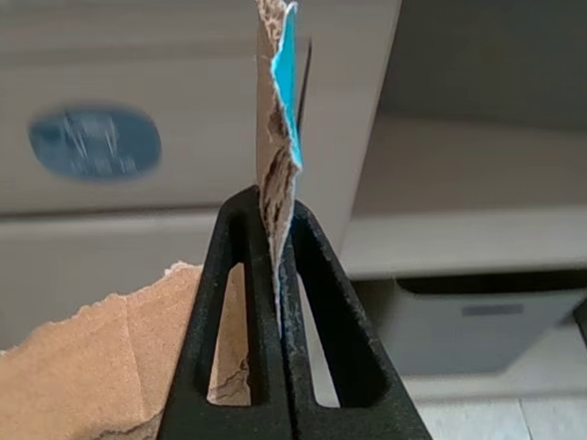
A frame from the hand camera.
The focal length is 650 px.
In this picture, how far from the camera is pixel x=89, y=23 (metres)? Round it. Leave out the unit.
0.39
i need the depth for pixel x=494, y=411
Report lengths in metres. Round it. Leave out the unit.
1.10
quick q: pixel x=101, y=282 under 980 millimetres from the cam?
yes
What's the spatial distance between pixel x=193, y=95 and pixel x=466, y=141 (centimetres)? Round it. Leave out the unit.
47
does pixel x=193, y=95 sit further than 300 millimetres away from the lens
yes
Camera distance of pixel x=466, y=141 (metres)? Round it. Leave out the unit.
0.83
